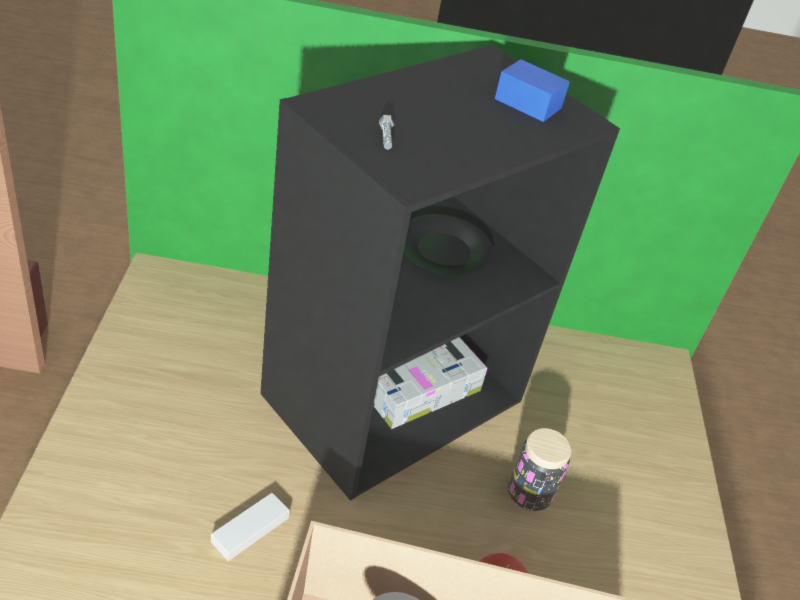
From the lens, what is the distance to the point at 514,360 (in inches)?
59.34

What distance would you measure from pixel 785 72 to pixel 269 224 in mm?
4090

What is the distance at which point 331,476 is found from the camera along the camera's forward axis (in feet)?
4.49

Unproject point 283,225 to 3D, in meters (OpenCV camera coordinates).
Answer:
(-0.158, -0.101, 1.211)

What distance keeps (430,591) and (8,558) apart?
0.57m

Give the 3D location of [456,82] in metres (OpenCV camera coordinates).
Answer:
(0.077, -0.295, 1.207)

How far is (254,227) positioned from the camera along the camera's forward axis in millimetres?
1617

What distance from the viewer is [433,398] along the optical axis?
1.46m

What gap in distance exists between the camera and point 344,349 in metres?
1.20

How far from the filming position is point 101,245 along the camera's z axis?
2.97 meters

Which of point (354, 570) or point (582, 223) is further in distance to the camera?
point (582, 223)

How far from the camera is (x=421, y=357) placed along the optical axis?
58.85 inches

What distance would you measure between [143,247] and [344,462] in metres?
0.63

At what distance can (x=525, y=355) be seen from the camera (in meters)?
1.48

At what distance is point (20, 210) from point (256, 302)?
5.813 ft

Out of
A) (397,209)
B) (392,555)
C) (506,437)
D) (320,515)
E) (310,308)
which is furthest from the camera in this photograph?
(506,437)

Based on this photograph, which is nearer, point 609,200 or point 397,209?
point 397,209
